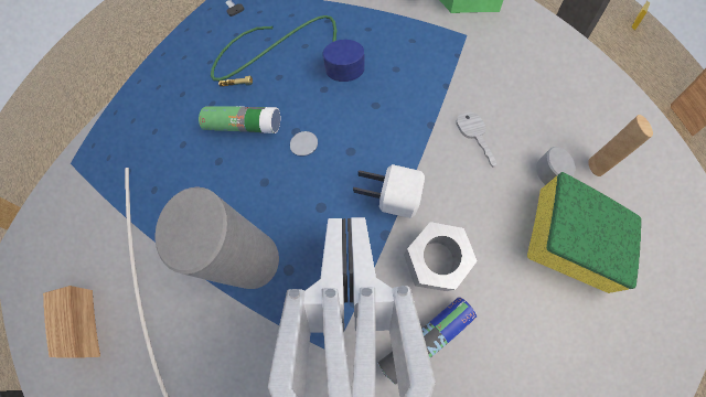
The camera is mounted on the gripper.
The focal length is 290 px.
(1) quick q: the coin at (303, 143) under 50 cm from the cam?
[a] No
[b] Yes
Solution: [b]
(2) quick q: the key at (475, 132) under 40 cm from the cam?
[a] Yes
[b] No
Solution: [a]
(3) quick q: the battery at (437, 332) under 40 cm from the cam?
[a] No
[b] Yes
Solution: [b]
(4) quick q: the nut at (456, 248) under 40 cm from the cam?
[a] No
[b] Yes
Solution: [b]
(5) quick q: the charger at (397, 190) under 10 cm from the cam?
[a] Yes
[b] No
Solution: [b]
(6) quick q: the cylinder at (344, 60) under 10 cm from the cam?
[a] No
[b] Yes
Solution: [a]
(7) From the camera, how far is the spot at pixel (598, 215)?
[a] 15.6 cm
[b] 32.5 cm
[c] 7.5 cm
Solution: [a]
